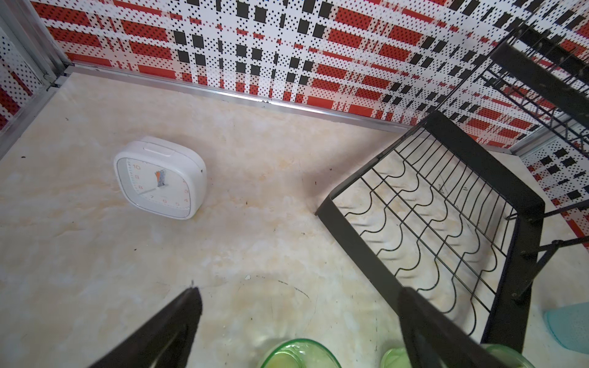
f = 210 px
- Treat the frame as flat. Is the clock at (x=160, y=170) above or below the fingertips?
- above
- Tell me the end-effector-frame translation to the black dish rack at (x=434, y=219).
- 27.0 cm right, 15.5 cm down, 26.8 cm forward
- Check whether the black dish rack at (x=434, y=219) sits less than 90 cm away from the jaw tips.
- yes
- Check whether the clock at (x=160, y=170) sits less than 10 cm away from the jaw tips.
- no
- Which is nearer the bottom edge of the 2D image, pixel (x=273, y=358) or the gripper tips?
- pixel (x=273, y=358)
